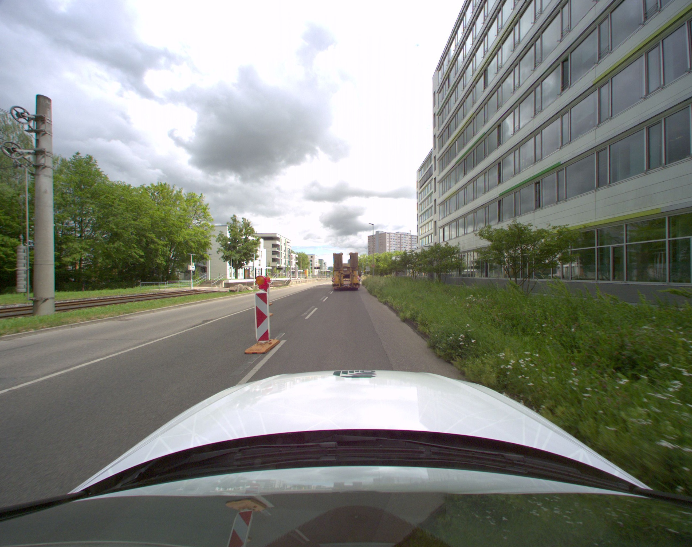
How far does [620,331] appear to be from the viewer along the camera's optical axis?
9.45 ft

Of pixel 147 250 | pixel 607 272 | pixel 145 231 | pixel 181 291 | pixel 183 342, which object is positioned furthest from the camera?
pixel 147 250

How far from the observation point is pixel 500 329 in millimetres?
5059

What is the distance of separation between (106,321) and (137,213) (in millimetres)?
35091

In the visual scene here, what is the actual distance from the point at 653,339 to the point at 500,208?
22464mm

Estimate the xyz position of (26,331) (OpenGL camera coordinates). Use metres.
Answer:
(-8.96, -1.61, -7.16)

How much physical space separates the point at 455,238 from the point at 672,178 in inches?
845

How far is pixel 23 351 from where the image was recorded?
5.61m

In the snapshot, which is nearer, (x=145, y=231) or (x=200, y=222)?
(x=145, y=231)

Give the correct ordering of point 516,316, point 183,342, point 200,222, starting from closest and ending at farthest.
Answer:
point 516,316 < point 183,342 < point 200,222

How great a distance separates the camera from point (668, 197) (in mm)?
10594

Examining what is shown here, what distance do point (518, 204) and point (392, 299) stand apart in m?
15.0

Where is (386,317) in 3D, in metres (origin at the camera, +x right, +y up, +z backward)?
(1.21, -1.55, -8.83)

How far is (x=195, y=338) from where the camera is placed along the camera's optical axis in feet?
21.3

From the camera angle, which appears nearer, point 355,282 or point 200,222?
point 355,282

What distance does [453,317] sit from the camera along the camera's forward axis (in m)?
5.20

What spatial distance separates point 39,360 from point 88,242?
3373 centimetres

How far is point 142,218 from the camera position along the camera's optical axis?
35.1 metres

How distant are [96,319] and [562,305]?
13688 millimetres

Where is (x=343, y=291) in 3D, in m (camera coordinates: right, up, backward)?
(-0.61, -1.74, -22.88)

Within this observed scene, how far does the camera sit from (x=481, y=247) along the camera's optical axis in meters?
11.4

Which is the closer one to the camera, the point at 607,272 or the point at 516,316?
the point at 516,316

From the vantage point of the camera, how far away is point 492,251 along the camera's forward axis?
11.2 metres
